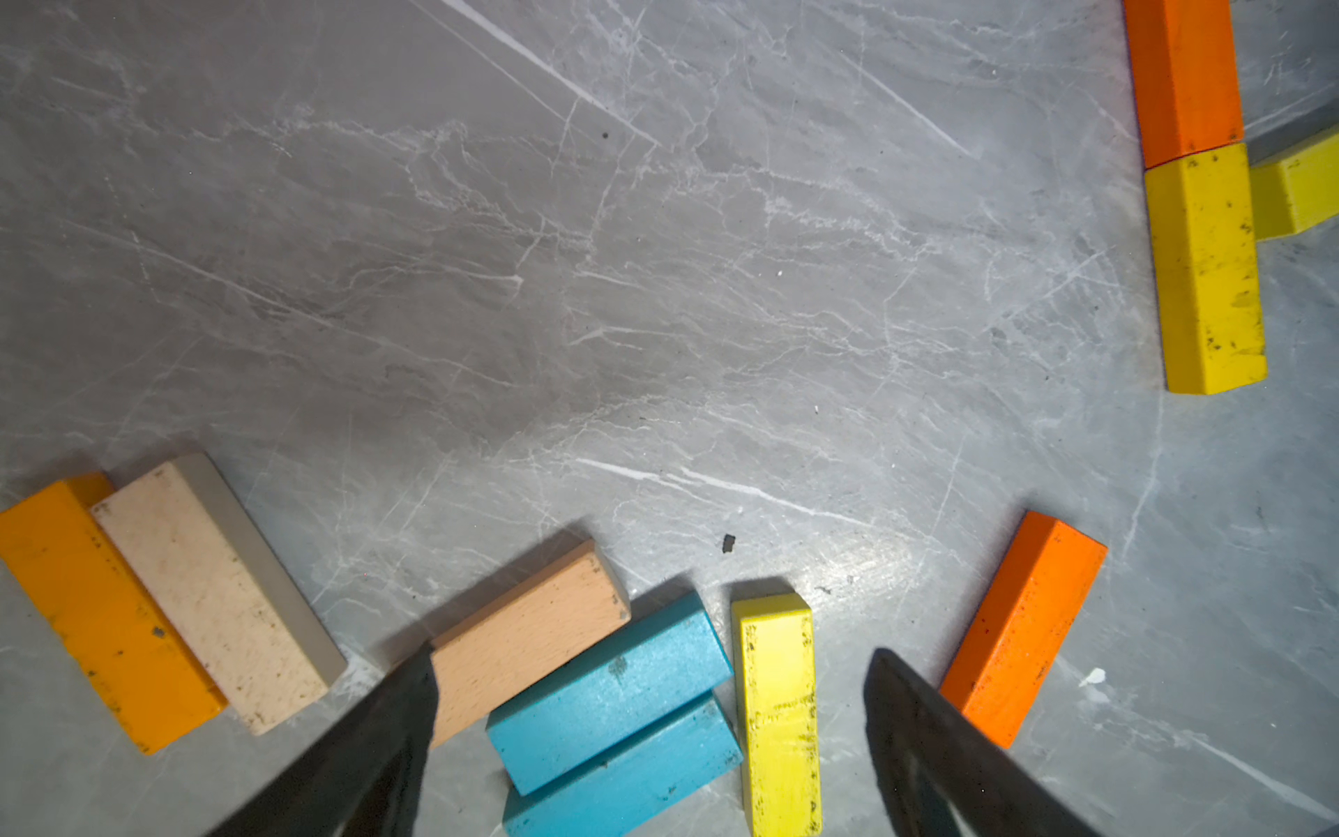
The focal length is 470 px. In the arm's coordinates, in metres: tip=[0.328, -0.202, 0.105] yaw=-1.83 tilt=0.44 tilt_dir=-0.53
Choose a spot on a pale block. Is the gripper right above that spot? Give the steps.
Pale block: pixel (210, 587)
Where the gripper would land: (627, 536)
Error right in the image ≈ -0.139 m
Error up in the image ≈ -0.007 m
Image right, in the arm's axes = (cos(yaw), sin(yaw)) = (cos(-1.83), sin(-1.83)) = (-0.256, -0.967)
Image up, in the arm's axes = (-sin(yaw), cos(yaw)) = (0.967, -0.256)
Move = error right × image right + error up × image up = -0.139 × (-0.256, -0.967) + (-0.007) × (0.967, -0.256) = (0.029, 0.136) m
Target = tip + move = (0.328, -0.202) + (0.029, 0.136) = (0.357, -0.066) m
Distance to move = √(0.029² + 0.136²) = 0.139 m
Lined up (within 0.02 m)? 0.139 ≥ 0.02, so no
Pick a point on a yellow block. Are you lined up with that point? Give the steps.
Yellow block: pixel (775, 709)
Where the gripper would land: (627, 536)
Error right in the image ≈ 0.056 m
Error up in the image ≈ -0.063 m
Image right, in the arm's axes = (cos(yaw), sin(yaw)) = (cos(-1.83), sin(-1.83)) = (-0.256, -0.967)
Image up, in the arm's axes = (-sin(yaw), cos(yaw)) = (0.967, -0.256)
Move = error right × image right + error up × image up = 0.056 × (-0.256, -0.967) + (-0.063) × (0.967, -0.256) = (-0.075, -0.038) m
Target = tip + move = (0.328, -0.202) + (-0.075, -0.038) = (0.253, -0.240) m
Distance to move = √((-0.075)² + (-0.038)²) = 0.084 m
Lined up (within 0.02 m)? 0.084 ≥ 0.02, so no
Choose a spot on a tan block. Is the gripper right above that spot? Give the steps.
Tan block: pixel (528, 629)
Where the gripper would land: (627, 536)
Error right in the image ≈ -0.036 m
Error up in the image ≈ -0.026 m
Image right, in the arm's axes = (cos(yaw), sin(yaw)) = (cos(-1.83), sin(-1.83)) = (-0.256, -0.967)
Image up, in the arm's axes = (-sin(yaw), cos(yaw)) = (0.967, -0.256)
Move = error right × image right + error up × image up = -0.036 × (-0.256, -0.967) + (-0.026) × (0.967, -0.256) = (-0.016, 0.041) m
Target = tip + move = (0.328, -0.202) + (-0.016, 0.041) = (0.312, -0.161) m
Distance to move = √((-0.016)² + 0.041²) = 0.044 m
Lined up (within 0.02 m)? 0.044 ≥ 0.02, so no
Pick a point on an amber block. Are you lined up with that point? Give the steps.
Amber block: pixel (102, 608)
Where the gripper would land: (627, 536)
Error right in the image ≈ -0.172 m
Error up in the image ≈ -0.011 m
Image right, in the arm's axes = (cos(yaw), sin(yaw)) = (cos(-1.83), sin(-1.83)) = (-0.256, -0.967)
Image up, in the arm's axes = (-sin(yaw), cos(yaw)) = (0.967, -0.256)
Move = error right × image right + error up × image up = -0.172 × (-0.256, -0.967) + (-0.011) × (0.967, -0.256) = (0.033, 0.169) m
Target = tip + move = (0.328, -0.202) + (0.033, 0.169) = (0.361, -0.033) m
Distance to move = √(0.033² + 0.169²) = 0.172 m
Lined up (within 0.02 m)? 0.172 ≥ 0.02, so no
